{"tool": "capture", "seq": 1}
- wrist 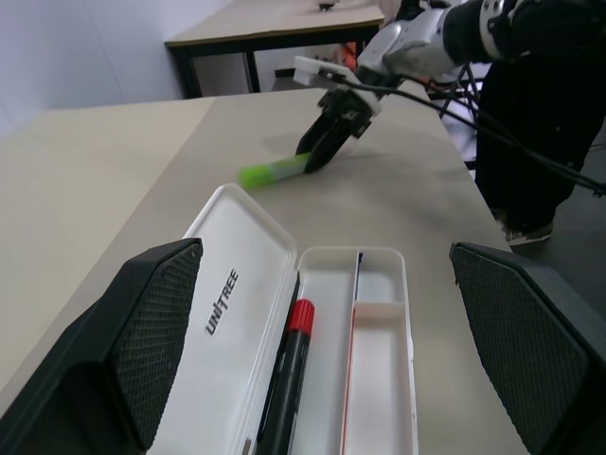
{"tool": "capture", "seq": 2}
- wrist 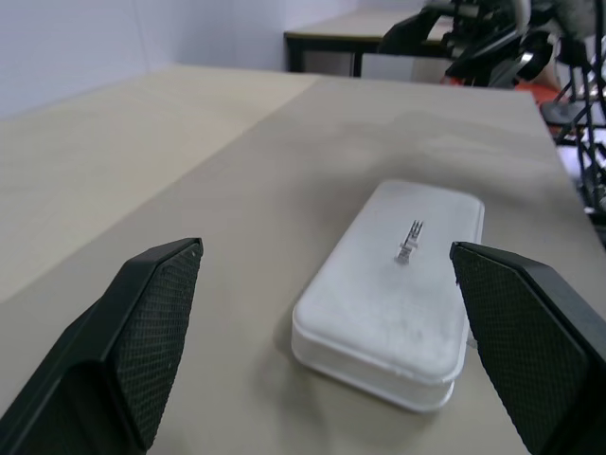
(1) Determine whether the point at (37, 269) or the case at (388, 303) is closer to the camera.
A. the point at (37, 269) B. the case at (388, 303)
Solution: B. the case at (388, 303)
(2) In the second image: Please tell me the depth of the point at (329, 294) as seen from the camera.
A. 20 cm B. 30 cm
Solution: A. 20 cm
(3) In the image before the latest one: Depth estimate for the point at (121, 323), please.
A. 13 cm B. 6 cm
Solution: B. 6 cm
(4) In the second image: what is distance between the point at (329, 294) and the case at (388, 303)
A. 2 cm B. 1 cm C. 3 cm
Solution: C. 3 cm
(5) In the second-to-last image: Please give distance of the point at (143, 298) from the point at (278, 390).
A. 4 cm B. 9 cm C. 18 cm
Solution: C. 18 cm
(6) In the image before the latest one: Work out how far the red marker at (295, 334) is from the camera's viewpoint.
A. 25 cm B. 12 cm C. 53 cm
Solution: A. 25 cm
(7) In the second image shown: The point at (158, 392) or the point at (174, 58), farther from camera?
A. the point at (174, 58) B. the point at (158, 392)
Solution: A. the point at (174, 58)
